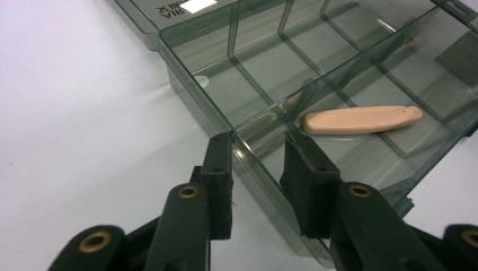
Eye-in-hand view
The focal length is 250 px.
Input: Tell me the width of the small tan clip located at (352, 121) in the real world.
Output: 1.7 centimetres.
